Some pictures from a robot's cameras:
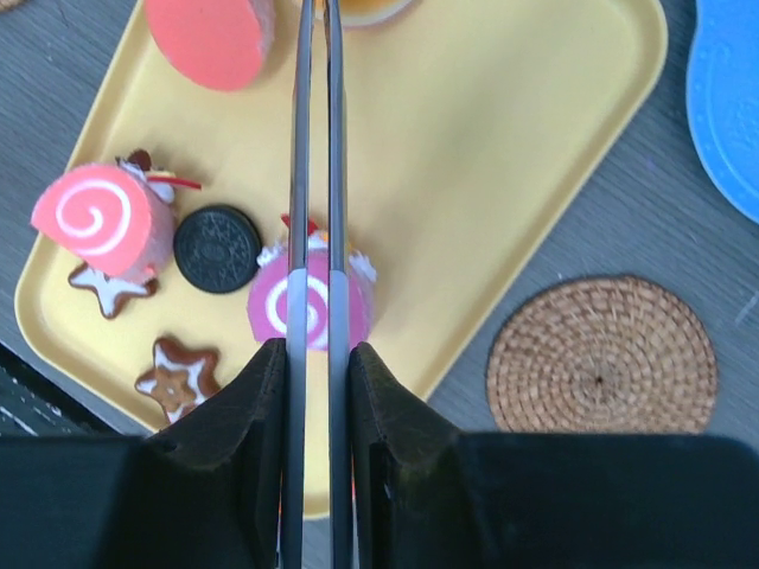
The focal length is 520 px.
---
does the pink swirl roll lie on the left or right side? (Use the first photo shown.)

Left.

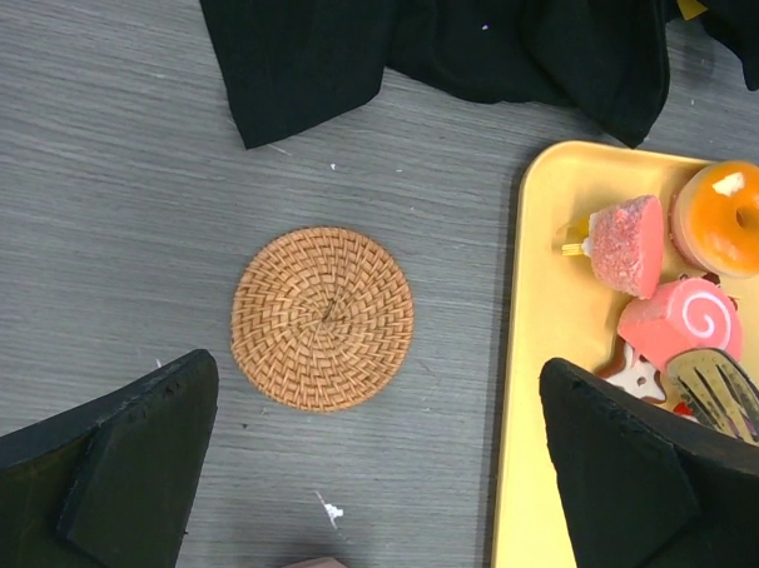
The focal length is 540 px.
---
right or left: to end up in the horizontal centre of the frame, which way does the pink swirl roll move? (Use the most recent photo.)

Left.

